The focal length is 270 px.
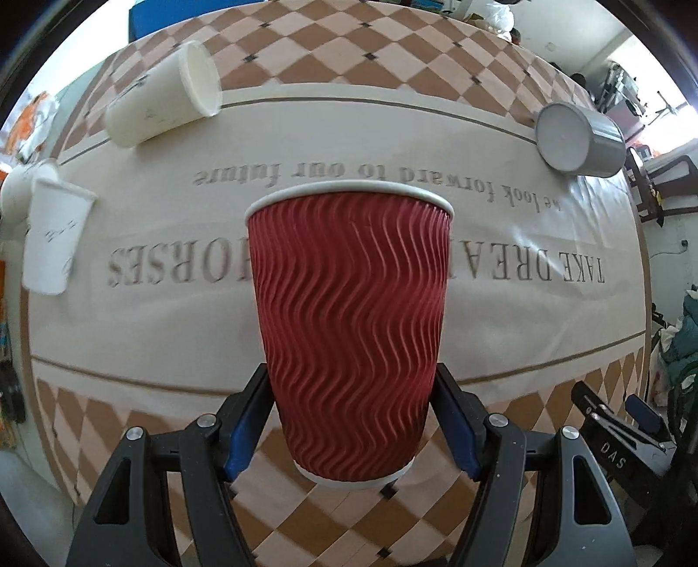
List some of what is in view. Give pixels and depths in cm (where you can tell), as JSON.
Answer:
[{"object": "red ripple paper cup", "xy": [351, 322], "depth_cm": 7.1}, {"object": "white paper cup", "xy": [163, 98]}]

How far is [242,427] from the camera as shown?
71mm

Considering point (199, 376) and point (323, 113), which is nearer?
point (199, 376)

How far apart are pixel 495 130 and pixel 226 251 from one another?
261 millimetres

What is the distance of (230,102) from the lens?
6.60 inches

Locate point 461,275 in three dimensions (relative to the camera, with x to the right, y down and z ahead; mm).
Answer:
(78, -14, 178)

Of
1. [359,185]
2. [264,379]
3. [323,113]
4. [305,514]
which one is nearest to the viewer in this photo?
[359,185]

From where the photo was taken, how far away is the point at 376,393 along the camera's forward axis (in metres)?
0.076

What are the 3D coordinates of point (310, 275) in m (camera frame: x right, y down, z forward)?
(-0.010, -0.005, 0.070)

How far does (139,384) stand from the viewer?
0.474ft

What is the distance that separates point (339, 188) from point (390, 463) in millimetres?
93

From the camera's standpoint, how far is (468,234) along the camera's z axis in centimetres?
18.1

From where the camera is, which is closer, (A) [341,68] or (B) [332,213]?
(B) [332,213]

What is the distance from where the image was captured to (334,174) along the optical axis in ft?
0.565

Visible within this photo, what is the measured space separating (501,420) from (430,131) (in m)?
0.212

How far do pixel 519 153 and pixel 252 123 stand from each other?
24.5cm

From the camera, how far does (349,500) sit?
0.511 ft

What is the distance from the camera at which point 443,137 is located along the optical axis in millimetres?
187
